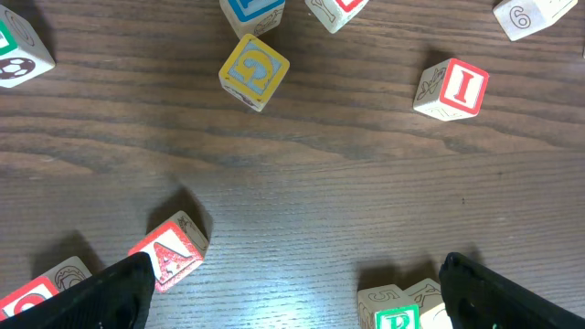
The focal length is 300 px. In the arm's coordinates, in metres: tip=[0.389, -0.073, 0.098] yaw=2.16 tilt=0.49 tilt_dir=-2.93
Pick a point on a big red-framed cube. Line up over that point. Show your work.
Big red-framed cube: at (39, 289)
Where the gripper would land: (263, 214)
Error right in the image ≈ -0.117 m
Error up in the image ≈ -0.031 m
Image right, in the arm's axes = (cos(yaw), sin(yaw)) = (cos(2.16), sin(2.16)) = (-0.556, 0.831)
Image up, in the arm's axes = (-sin(yaw), cos(yaw)) = (-0.831, -0.556)
Move = error right × image right + error up × image up = -0.117 × (-0.556, 0.831) + (-0.031) × (-0.831, -0.556) = (0.091, -0.080) m
Goal = tip + move = (0.389, -0.073) + (0.091, -0.080) = (0.480, -0.153) m
Length of the move = √(0.091² + (-0.080)²) = 0.121 m
Already lined up (within 0.02 m)? 0.121 ≥ 0.02, so no
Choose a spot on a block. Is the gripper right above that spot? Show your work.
Block: at (254, 68)
Where the gripper would land: (263, 214)
Error right in the image ≈ -0.008 m
Error up in the image ≈ 0.087 m
Image right, in the arm's axes = (cos(yaw), sin(yaw)) = (cos(2.16), sin(2.16)) = (-0.556, 0.831)
Image up, in the arm's axes = (-sin(yaw), cos(yaw)) = (-0.831, -0.556)
Move = error right × image right + error up × image up = -0.008 × (-0.556, 0.831) + 0.087 × (-0.831, -0.556) = (-0.068, -0.055) m
Goal = tip + move = (0.389, -0.073) + (-0.068, -0.055) = (0.321, -0.128) m
Length of the move = √((-0.068)² + (-0.055)²) = 0.087 m
Lined up (within 0.02 m)? 0.087 ≥ 0.02, so no
